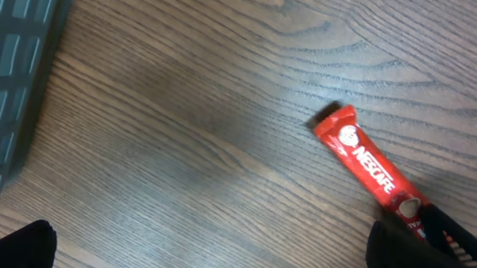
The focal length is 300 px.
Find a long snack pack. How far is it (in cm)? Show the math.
Position in the image: (338, 130)
Edge pixels: (328, 114), (417, 210)
Size in the image = √((417 − 328)² + (210 − 114)²) = 131 px
Real size ≈ 10.7 cm
Depth = focal length × real size ÷ size in the image = 300 × 10.7 ÷ 131 = 24.5 cm
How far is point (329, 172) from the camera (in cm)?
24.9
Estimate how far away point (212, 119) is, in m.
0.250
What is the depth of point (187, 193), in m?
0.265
